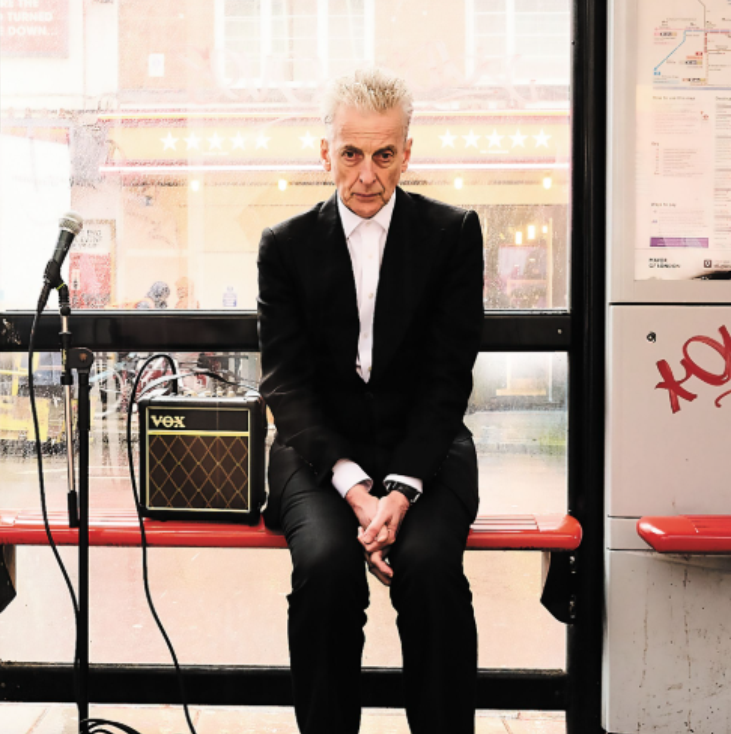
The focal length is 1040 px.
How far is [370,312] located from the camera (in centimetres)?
261

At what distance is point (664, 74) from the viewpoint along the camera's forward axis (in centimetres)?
278

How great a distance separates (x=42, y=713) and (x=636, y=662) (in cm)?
180

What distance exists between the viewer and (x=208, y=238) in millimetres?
3058

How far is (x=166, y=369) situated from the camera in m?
2.99

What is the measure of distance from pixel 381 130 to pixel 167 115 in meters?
0.83

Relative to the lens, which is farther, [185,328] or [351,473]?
[185,328]

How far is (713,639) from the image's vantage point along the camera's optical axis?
274 centimetres

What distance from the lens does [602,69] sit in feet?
9.35

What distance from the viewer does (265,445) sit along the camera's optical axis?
278 cm

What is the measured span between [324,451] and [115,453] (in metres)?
0.85

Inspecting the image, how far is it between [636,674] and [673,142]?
1418mm

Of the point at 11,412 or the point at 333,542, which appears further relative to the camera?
the point at 11,412

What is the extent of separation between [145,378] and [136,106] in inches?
31.0

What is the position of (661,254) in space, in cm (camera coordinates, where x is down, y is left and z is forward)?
(-30, -79, 279)

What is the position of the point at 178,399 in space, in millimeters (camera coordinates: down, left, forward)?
(86, 494, 2738)

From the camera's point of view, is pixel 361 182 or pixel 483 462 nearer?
pixel 361 182

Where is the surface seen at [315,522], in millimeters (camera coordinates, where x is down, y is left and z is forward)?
(356, 115, 2362)

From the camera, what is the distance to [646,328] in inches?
109

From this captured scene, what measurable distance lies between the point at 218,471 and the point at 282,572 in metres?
0.54

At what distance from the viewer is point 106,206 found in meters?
3.05
